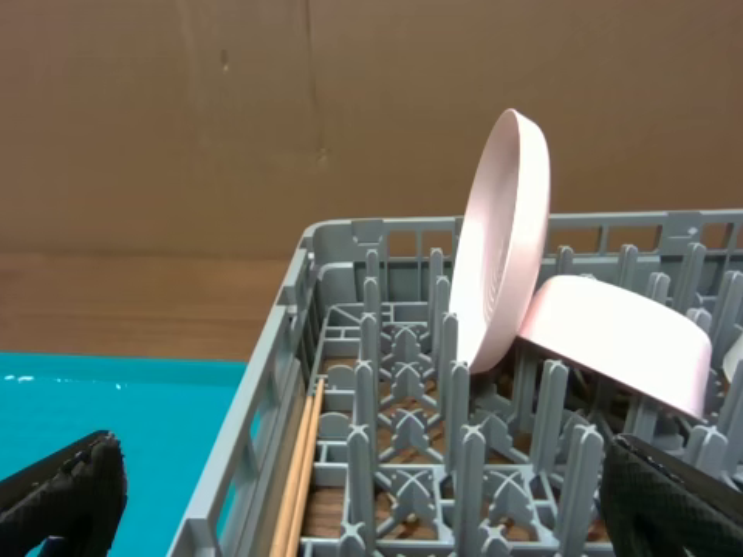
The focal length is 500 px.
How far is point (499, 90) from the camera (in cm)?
55.0
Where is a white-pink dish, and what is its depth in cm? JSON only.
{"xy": [494, 311], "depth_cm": 28.3}
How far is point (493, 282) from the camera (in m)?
0.37
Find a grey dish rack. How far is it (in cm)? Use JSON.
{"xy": [460, 457], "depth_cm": 23.2}
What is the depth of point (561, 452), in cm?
31.7
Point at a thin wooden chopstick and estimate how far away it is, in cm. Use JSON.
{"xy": [319, 393], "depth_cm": 36.7}
